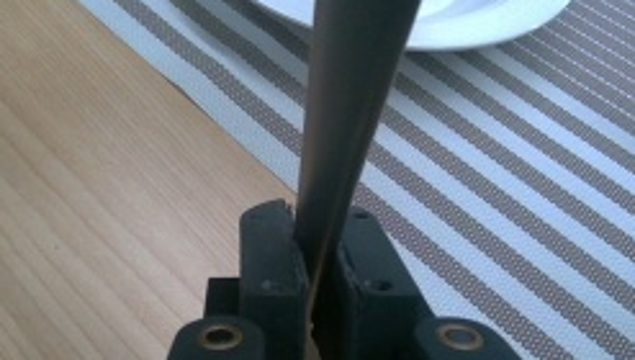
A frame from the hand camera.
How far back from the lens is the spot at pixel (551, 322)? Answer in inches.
8.8 in
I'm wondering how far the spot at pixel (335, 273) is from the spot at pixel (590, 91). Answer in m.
0.264 m
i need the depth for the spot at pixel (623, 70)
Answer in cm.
32.0 cm
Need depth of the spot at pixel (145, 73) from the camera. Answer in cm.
26.4 cm
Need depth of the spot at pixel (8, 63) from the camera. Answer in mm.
255 mm
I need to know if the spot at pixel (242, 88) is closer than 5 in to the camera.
nope
